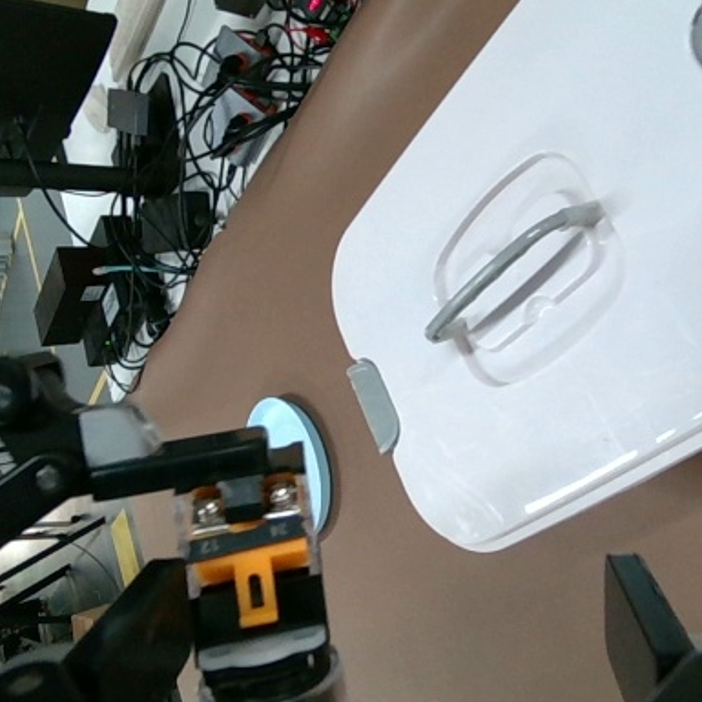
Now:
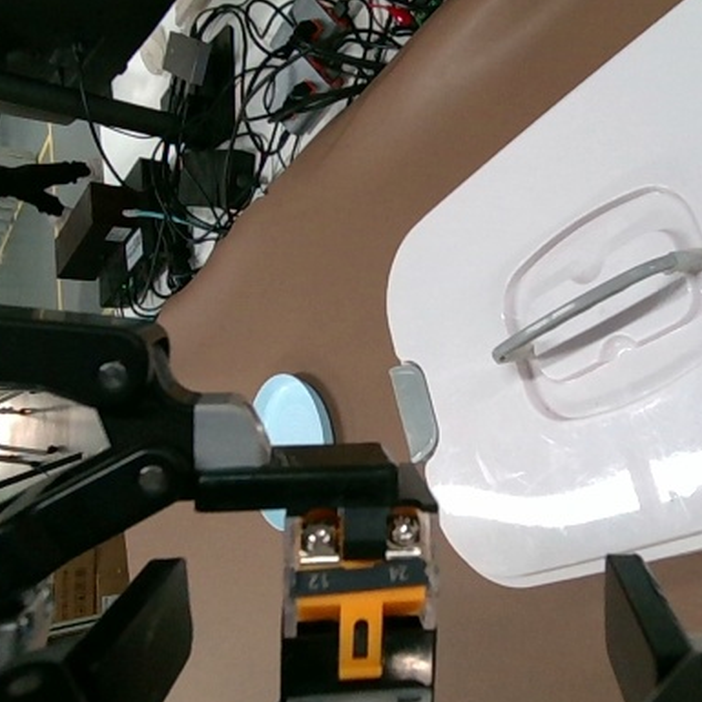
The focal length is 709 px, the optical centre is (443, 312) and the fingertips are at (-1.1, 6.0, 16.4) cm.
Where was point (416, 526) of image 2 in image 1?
[293, 488]
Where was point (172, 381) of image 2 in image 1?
[63, 397]
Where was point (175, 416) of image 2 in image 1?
[64, 425]
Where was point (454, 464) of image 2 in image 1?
[418, 446]
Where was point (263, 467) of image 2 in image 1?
[148, 457]
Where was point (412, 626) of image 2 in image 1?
[302, 574]
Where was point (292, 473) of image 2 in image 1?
[173, 458]
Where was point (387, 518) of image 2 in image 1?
[262, 485]
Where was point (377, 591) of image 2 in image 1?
[263, 548]
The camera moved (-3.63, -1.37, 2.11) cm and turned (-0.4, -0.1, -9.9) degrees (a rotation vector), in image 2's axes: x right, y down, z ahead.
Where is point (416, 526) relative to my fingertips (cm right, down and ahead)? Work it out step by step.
Match in image 1: (293, 488)
Lens distortion: small
Corrected for the turn = (293, 488) rotated by (0.4, 0.1, 9.9) degrees = (267, 454)
Shift in x = 267 − 416 = -149 px
Pixels from centre = 267 − 443 = -176 px
Depth = (focal length × move right − pixels from centre × move ahead) / shift = (709 × (-3.63) − (-176) × 2.11) / (-149) = (-2573.67 − (-371.36)) / (-149) = -2202.31 / (-149) = 14.8 cm
Right of the camera = (x − centre x) × depth / focal length = (416 − 443) × 14.8 / 709 = -0.6 cm
Down from the camera = (y − centre y) × depth / focal length = (526 − 312) × 14.8 / 709 = 4.5 cm
From the fingertips = (right, down, depth) − fingertips = (-0.6, 4.5, 14.8) − (-1.1, 6.0, 16.4) = (0.5, -1.5, -1.6) cm
Between the fingers? maybe
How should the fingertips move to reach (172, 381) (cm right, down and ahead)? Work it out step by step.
Match in image 1: (63, 397)
Lens distortion: small
Corrected for the turn = (63, 397) rotated by (0.4, 0.1, 9.9) degrees = (56, 326)
Shift in x = 56 − 172 = -116 px
Pixels from centre = 56 − 443 = -387 px
Depth = (focal length × move right − pixels from centre × move ahead) / shift = (709 × (-3.63) − (-387) × 2.11) / (-116) = (-2573.67 − (-816.57)) / (-116) = -1757.1 / (-116) = 15.1 cm
Right of the camera = (x − centre x) × depth / focal length = (172 − 443) × 15.1 / 709 = -5.8 cm
Down from the camera = (y − centre y) × depth / focal length = (381 − 312) × 15.1 / 709 = 1.5 cm
From the fingertips = (right, down, depth) − fingertips = (-5.8, 1.5, 15.1) − (-1.1, 6.0, 16.4) = (-4.7, -4.5, -1.3) cm
Between the fingers? no
